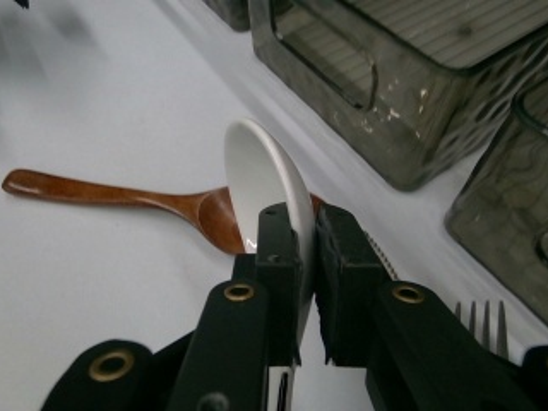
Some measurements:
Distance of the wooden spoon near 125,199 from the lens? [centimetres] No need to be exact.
19 cm.
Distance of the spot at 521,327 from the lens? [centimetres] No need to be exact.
15 cm.
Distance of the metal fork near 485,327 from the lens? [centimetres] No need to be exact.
15 cm.
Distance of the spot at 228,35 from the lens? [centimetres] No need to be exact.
27 cm.
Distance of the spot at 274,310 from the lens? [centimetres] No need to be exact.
7 cm.
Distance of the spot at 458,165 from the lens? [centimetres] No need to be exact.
20 cm.
